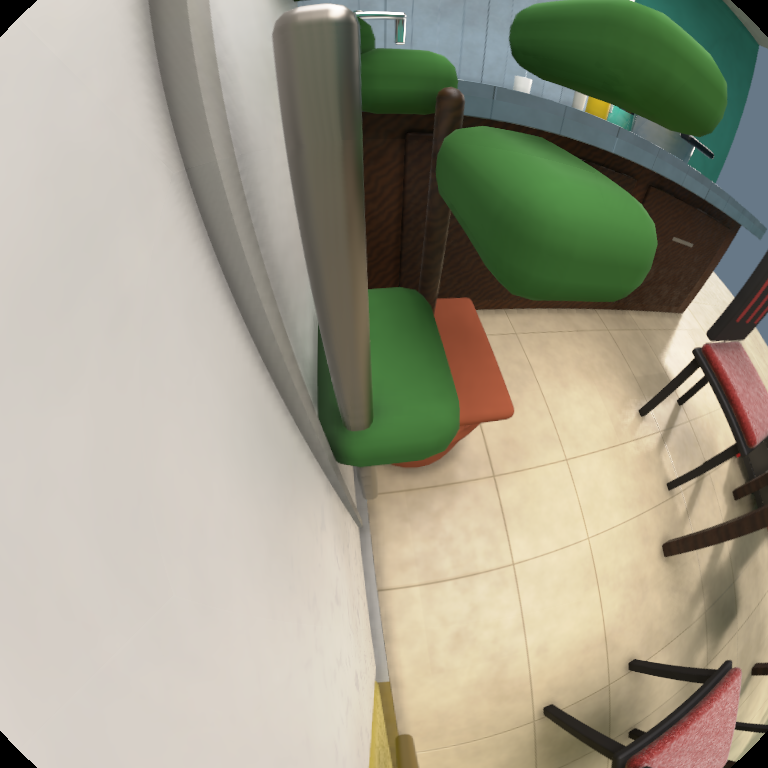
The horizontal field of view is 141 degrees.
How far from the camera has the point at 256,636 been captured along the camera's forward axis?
0.087 meters

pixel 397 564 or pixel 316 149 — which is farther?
pixel 397 564

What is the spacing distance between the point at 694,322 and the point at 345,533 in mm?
2654

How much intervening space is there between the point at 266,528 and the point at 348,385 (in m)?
0.138

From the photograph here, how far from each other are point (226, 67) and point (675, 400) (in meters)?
1.889

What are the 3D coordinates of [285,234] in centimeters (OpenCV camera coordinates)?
(-8.2, -12.5, 23.1)

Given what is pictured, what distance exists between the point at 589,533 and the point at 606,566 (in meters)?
0.148

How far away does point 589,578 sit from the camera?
2.414ft

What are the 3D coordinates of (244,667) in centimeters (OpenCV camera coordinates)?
(-4.9, 10.0, 6.9)

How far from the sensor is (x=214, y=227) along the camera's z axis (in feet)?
0.305

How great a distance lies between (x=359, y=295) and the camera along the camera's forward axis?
0.174 metres

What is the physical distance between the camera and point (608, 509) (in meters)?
0.861

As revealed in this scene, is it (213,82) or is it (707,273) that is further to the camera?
(707,273)

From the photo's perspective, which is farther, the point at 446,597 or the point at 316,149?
the point at 446,597

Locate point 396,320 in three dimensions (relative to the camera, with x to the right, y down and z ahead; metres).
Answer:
(0.016, -0.081, 0.392)

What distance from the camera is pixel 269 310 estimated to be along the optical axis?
140mm

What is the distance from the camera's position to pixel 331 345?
0.677 feet

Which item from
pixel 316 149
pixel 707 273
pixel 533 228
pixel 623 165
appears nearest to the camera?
pixel 316 149

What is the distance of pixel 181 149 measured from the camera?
65mm

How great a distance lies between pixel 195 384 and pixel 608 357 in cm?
163.1

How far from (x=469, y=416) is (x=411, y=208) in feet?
2.253

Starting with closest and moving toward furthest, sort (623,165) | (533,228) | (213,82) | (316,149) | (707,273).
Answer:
(213,82), (316,149), (533,228), (623,165), (707,273)

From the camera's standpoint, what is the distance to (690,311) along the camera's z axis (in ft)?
4.993
